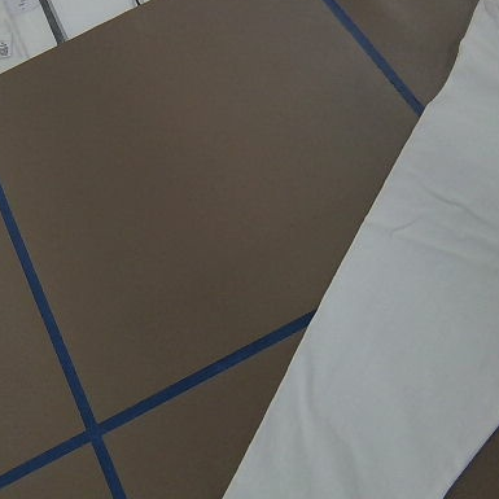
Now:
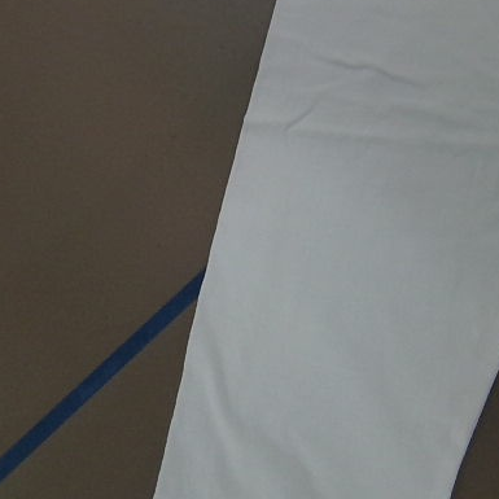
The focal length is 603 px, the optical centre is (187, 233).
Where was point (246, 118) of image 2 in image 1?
[366, 218]
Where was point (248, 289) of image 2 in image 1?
[341, 330]
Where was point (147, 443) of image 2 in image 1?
[252, 410]
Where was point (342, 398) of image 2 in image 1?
[387, 416]
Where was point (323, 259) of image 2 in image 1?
[396, 324]
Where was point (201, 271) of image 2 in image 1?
[313, 310]
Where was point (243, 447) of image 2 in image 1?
[314, 429]
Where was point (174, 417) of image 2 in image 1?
[274, 398]
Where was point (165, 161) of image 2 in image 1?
[305, 232]
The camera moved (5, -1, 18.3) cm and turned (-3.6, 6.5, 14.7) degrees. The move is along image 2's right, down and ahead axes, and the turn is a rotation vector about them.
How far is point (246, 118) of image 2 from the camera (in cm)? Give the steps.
In image 1: (366, 218)
Lens distortion: small
Corrected for the turn = (366, 218) rotated by (3.6, -6.5, -14.7) degrees = (281, 146)
Parallax in x = 281 - 246 = 35 px
Pixels from centre = 281 - 187 = 94 px
Depth = (focal length * move right - pixels from centre * move ahead) / parallax = (603 * 5 - 94 * 18.3) / 35 = (3015 - 1720.2) / 35 = 1294.8 / 35 = 37.0 cm
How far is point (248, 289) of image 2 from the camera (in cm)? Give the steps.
In image 1: (341, 330)
Lens distortion: small
Corrected for the turn = (341, 330) rotated by (3.6, -6.5, -14.7) degrees = (284, 258)
Parallax in x = 284 - 248 = 36 px
Pixels from centre = 284 - 187 = 97 px
Depth = (focal length * move right - pixels from centre * move ahead) / parallax = (603 * 5 - 97 * 18.3) / 36 = (3015 - 1775.1) / 36 = 1239.9 / 36 = 34.4 cm
